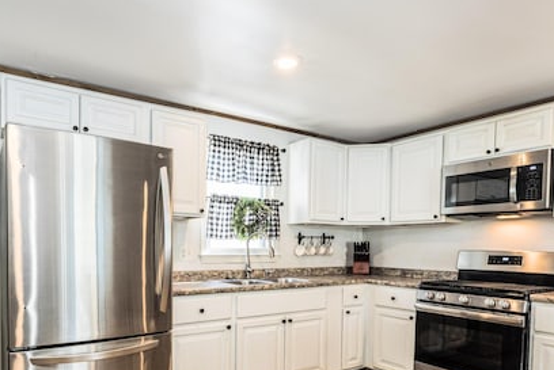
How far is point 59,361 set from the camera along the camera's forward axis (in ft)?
6.52

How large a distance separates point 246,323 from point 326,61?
6.08ft

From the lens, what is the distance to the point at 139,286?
2.29 metres

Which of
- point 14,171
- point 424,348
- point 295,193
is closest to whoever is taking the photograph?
point 14,171

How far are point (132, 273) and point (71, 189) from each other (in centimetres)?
56

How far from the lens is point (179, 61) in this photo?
262cm

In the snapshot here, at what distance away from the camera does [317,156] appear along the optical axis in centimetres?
406

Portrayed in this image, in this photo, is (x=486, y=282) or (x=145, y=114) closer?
(x=145, y=114)

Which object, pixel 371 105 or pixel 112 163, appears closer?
pixel 112 163

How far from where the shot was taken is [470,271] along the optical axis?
3679 millimetres

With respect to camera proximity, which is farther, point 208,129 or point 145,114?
point 208,129

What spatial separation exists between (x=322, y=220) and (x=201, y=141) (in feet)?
4.73

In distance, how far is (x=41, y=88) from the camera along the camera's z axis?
8.42 feet

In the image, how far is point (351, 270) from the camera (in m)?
4.56

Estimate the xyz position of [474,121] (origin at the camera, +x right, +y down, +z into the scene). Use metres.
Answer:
(1.61, -0.51, 3.69)

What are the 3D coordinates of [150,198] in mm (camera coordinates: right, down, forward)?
(-731, 80, 2381)

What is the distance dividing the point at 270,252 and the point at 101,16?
250 cm

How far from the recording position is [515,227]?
354cm

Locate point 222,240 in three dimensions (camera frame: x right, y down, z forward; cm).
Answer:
(-49, 49, 366)

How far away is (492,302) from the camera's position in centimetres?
294

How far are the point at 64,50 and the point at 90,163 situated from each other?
2.50 ft

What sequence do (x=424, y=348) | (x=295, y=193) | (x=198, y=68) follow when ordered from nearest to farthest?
(x=198, y=68), (x=424, y=348), (x=295, y=193)

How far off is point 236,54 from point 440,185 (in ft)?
7.18
